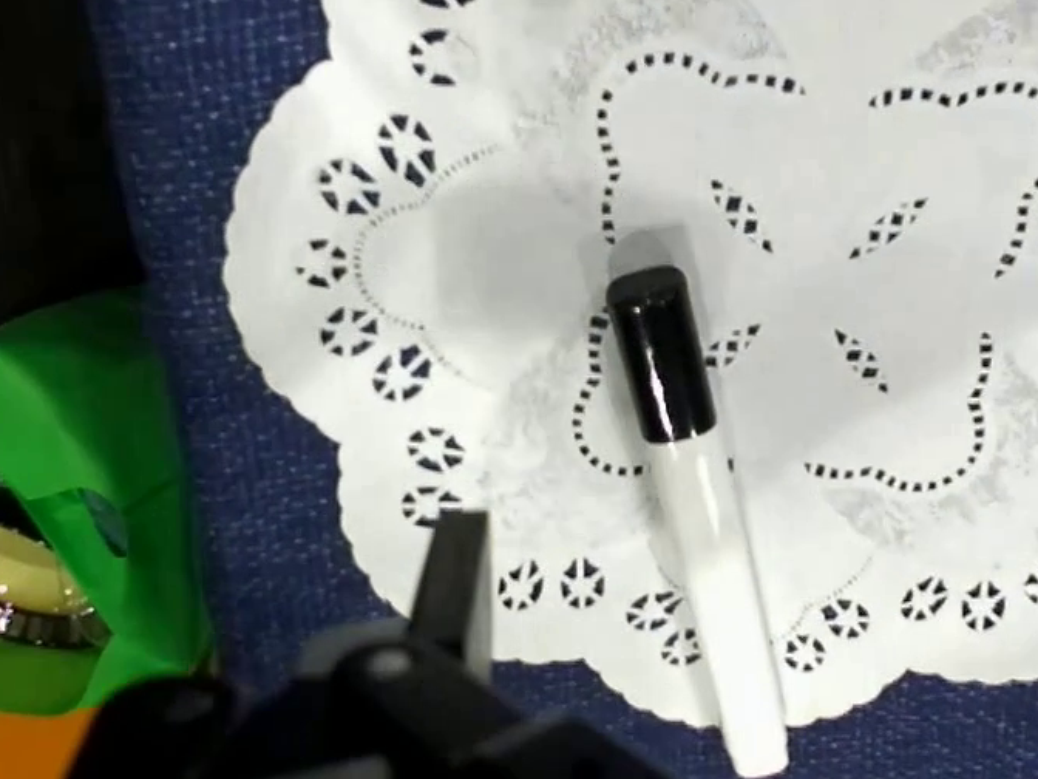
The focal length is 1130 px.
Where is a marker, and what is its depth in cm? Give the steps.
Location: (703, 534)
Edges: (669, 530), (741, 513)
Size in the image = √((741 - 669)² + (530 - 513)²) = 74 px
True size ≈ 1.7 cm
Depth = focal length × true size / size in the image = 1130 × 1.7 / 74 = 26.0 cm
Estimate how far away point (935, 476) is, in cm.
28.0
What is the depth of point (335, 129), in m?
0.223
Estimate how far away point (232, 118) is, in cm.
22.3
